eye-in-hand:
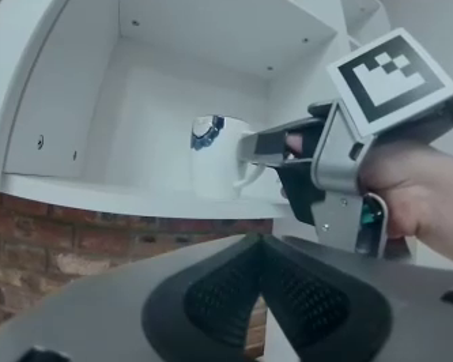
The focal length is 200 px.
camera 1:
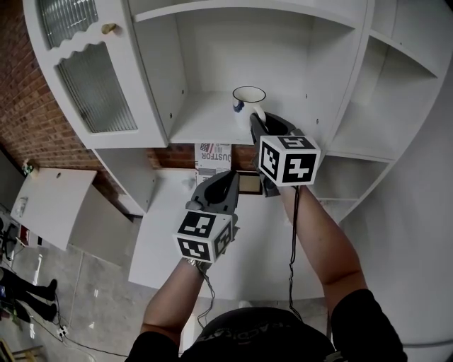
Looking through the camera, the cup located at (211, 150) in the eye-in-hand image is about 8.8 inches away.
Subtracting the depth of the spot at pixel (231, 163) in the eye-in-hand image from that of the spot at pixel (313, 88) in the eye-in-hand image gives 4.8 inches.
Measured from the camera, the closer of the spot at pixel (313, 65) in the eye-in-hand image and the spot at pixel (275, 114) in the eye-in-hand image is the spot at pixel (313, 65) in the eye-in-hand image.
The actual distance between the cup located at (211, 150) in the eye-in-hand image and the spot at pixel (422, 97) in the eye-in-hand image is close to 7.6 inches.
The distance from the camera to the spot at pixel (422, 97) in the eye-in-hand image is 3.0 inches.
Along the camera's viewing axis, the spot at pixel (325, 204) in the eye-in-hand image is 5.5 inches out.
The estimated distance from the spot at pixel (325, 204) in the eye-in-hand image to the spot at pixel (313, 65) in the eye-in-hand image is 13.2 inches.
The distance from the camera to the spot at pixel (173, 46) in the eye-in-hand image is 15.3 inches.
